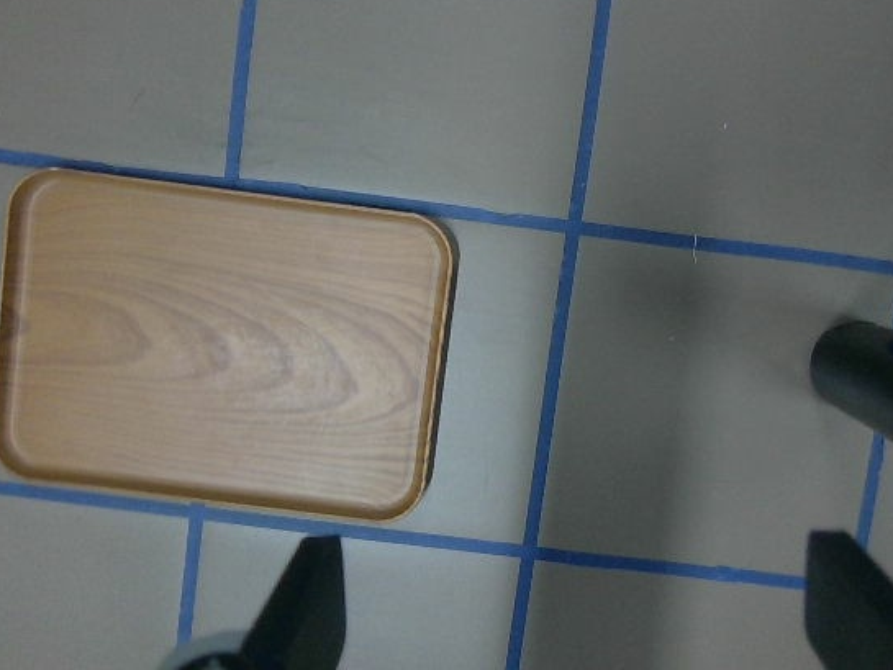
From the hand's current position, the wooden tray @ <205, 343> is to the left.
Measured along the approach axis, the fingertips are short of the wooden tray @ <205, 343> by 37.8cm.
